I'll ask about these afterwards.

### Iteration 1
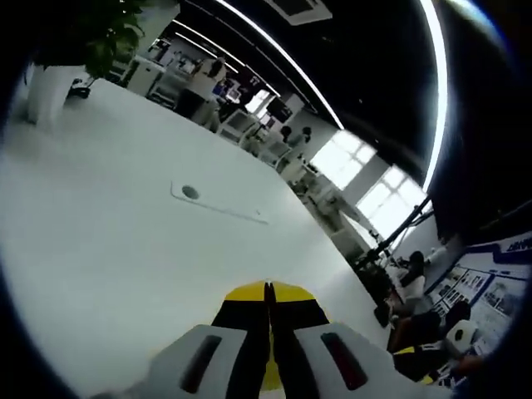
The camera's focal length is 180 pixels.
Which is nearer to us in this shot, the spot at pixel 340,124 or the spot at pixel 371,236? Looks like the spot at pixel 371,236.
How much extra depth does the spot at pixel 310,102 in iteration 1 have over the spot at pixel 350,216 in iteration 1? Depth difference is 1.08 m.
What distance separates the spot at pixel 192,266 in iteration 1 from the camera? Approximately 0.23 m.

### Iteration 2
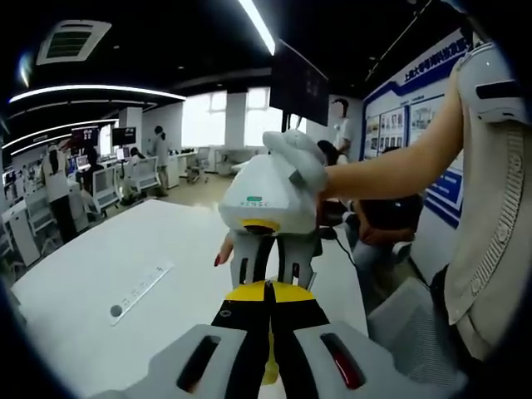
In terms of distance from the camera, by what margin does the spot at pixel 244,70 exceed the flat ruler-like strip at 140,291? Something like 3.00 m.
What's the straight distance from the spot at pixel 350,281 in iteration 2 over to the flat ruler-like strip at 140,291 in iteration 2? Close to 0.62 m.

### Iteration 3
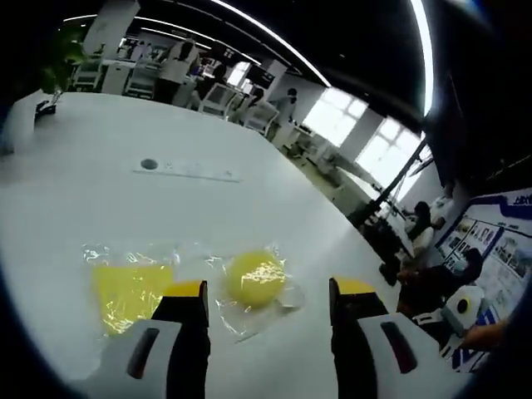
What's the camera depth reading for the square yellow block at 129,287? Its depth is about 0.11 m.
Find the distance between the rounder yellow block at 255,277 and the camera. Maybe 0.21 m.
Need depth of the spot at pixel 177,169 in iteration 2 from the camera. The depth is 3.86 m.

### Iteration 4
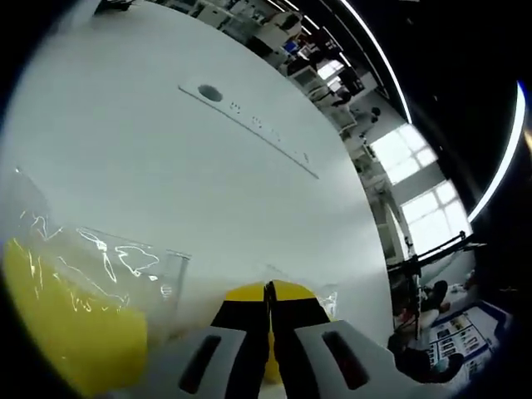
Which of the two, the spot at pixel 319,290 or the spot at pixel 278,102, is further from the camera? It's the spot at pixel 278,102.
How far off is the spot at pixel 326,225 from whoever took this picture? About 0.28 m from the camera.
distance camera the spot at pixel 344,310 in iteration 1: 0.40 m from the camera.
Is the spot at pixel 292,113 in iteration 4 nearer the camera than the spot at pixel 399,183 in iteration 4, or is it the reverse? The spot at pixel 292,113 in iteration 4, by the look of it.
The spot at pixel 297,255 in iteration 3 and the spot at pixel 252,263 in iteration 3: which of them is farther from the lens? That's the spot at pixel 297,255 in iteration 3.
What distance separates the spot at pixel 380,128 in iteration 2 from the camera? 2.70 m from the camera.
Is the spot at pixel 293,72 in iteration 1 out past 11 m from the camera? No
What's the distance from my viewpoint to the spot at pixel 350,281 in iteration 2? Roughly 0.45 m from the viewpoint.
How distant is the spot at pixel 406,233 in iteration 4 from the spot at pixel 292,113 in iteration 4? Estimated: 4.56 m.
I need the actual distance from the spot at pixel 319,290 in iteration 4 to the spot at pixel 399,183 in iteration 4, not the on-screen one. Close to 5.03 m.
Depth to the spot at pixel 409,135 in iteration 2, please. The camera is 1.73 m from the spot at pixel 409,135 in iteration 2.
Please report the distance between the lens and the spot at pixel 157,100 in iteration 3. I'd estimate 1.91 m.
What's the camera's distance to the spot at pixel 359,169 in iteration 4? The camera is 4.13 m from the spot at pixel 359,169 in iteration 4.
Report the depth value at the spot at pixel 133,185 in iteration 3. I'd estimate 0.25 m.
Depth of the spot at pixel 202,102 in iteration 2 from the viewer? I'd say 4.62 m.
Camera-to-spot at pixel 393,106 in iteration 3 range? Maybe 2.96 m.
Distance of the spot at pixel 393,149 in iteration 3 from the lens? The spot at pixel 393,149 in iteration 3 sits about 3.67 m away.
